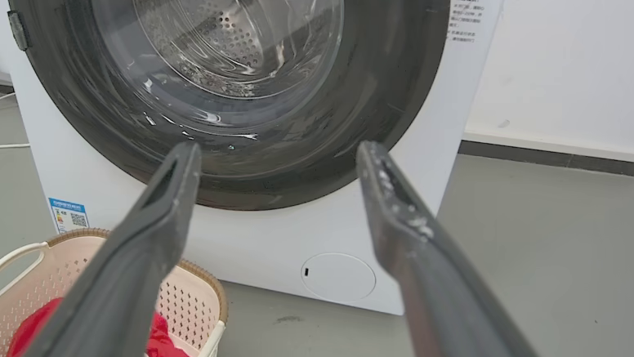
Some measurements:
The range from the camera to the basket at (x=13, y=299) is 53.2 centimetres.
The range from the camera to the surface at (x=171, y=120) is 51.6 centimetres.
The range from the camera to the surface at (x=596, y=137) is 111.7 centimetres.
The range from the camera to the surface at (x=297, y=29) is 45.9 centimetres.
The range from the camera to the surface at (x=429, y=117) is 48.3 centimetres.
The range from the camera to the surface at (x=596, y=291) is 84.6 centimetres.
